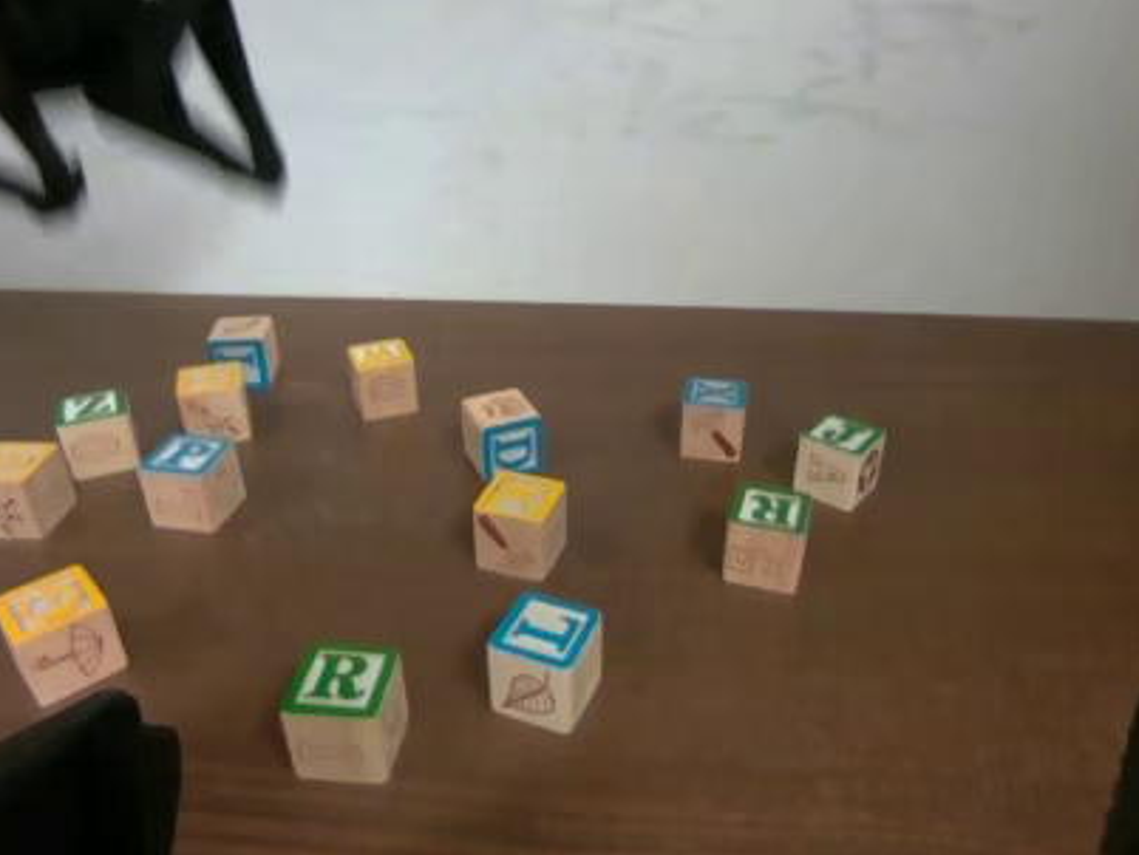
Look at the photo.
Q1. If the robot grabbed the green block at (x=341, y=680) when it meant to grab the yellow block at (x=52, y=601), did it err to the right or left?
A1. right

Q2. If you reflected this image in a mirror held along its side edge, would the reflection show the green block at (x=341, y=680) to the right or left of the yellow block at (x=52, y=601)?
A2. left

